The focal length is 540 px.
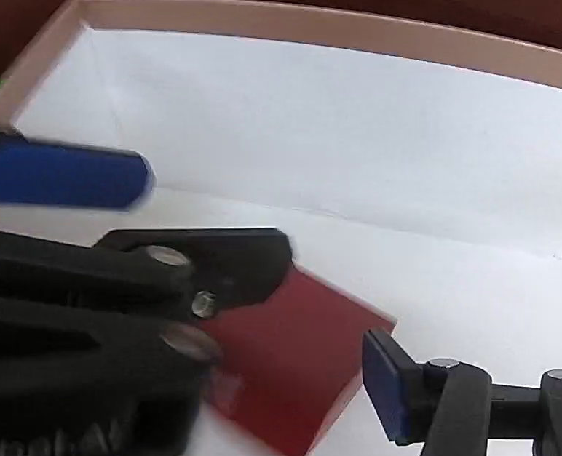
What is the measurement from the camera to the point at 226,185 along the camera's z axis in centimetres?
24.6

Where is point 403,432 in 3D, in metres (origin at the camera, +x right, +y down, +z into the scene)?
(0.022, 0.037, 0.093)

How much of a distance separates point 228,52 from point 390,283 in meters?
0.115

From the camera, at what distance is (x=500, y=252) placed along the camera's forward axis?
231 millimetres

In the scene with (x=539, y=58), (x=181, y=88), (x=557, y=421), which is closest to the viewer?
(x=557, y=421)

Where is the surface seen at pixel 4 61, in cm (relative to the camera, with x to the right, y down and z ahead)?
(-13.8, -8.2, 23.6)

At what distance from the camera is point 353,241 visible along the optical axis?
9.37 inches

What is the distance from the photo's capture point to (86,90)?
0.200 m

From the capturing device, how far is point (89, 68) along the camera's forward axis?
0.196 metres

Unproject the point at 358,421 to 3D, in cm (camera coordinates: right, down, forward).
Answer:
(2.9, 7.2, 19.2)

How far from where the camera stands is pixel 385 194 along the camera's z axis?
226 millimetres

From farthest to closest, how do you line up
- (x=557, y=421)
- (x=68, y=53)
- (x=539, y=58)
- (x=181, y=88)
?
(x=181, y=88) > (x=68, y=53) > (x=539, y=58) > (x=557, y=421)

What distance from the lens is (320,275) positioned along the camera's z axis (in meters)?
0.230

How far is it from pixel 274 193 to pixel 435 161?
74 mm

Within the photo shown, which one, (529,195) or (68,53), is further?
(529,195)

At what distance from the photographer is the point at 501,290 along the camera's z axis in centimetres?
22.1

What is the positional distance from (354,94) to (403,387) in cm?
11.9

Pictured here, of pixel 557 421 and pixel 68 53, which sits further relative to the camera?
pixel 68 53

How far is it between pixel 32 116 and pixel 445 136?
150 mm

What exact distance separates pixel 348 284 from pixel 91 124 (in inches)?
4.97

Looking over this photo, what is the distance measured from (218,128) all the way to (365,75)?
2.65 inches

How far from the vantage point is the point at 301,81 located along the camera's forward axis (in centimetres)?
18.8

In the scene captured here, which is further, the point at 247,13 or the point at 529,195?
the point at 529,195
